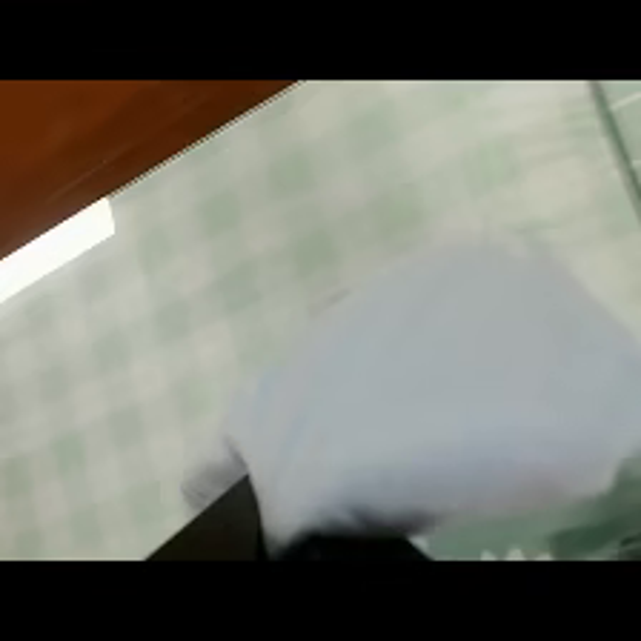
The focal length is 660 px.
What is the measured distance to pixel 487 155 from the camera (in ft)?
1.815

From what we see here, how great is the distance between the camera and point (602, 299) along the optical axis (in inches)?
19.75

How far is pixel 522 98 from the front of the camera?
548 millimetres

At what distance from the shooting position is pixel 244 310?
0.633 m

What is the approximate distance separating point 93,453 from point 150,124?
36.1 centimetres

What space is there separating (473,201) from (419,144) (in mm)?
74

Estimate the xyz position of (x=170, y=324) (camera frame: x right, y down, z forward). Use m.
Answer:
(-0.110, -0.032, 0.667)

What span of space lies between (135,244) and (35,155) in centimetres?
20.0

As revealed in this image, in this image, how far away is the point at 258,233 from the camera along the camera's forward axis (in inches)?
25.02

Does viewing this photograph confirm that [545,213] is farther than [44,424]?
No

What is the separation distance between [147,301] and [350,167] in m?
0.247

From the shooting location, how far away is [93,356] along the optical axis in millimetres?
703

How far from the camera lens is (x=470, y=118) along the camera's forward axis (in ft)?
1.847

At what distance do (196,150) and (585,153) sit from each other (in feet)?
1.195

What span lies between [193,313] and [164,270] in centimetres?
5.9

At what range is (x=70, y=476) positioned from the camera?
695 mm

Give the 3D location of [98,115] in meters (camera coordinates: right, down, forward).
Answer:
(-0.204, -0.273, 0.746)

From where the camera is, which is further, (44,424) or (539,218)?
(44,424)

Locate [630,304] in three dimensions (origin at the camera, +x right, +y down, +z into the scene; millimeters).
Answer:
(266, -39, 497)

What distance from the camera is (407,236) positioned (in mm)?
574
